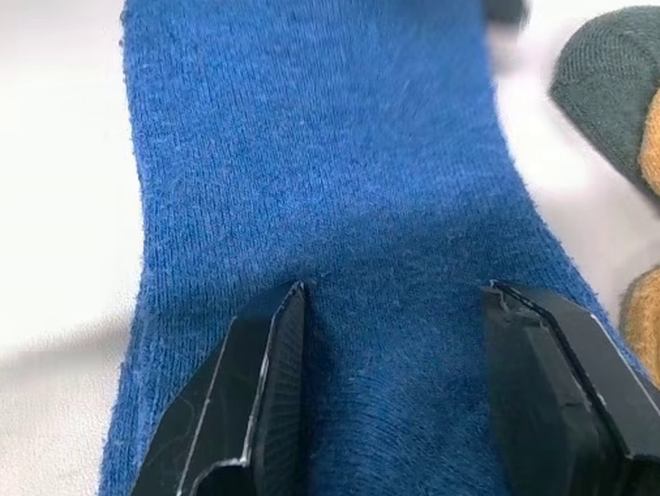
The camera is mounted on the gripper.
[request] Locate a royal blue sock and estimate the distance from the camera (millimeters).
[reply] (325,196), 106 mm
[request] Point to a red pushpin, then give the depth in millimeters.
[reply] Not in this picture
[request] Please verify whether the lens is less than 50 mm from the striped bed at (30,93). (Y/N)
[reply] No striped bed in view
